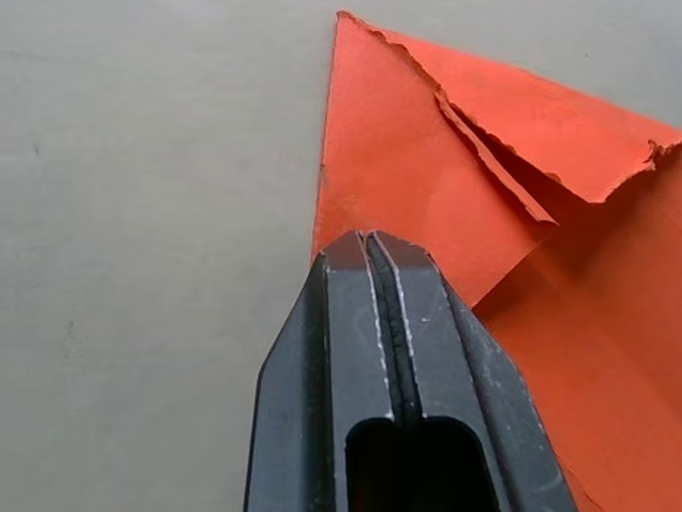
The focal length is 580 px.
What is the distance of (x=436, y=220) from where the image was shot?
112 mm

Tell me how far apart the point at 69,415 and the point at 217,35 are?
8.7 centimetres

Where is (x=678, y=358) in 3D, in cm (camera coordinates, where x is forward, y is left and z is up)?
(11.8, -6.7, -2.0)

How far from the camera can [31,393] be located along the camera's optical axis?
0.284 ft

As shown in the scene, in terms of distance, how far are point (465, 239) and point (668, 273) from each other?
5.1 centimetres

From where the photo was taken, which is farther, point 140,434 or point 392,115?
point 392,115

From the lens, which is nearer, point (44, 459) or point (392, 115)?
point (44, 459)

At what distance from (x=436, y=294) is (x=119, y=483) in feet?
0.177

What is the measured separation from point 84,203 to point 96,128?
0.017 metres

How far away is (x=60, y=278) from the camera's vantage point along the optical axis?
95 mm

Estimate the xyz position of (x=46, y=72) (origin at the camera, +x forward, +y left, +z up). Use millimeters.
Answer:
(111, 59, 37)

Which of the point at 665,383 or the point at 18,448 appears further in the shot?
the point at 665,383

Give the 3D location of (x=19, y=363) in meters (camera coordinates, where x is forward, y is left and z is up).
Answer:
(0.088, 0.049, -0.016)

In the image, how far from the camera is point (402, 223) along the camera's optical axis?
4.30 inches

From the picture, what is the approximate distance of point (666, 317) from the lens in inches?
4.78

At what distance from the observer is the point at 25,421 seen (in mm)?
85

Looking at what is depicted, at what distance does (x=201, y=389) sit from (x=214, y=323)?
12 mm

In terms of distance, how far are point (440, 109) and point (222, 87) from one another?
0.048 m

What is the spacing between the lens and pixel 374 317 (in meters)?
0.068

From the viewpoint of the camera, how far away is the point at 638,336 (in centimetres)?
11.8

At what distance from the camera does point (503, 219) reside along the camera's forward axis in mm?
115
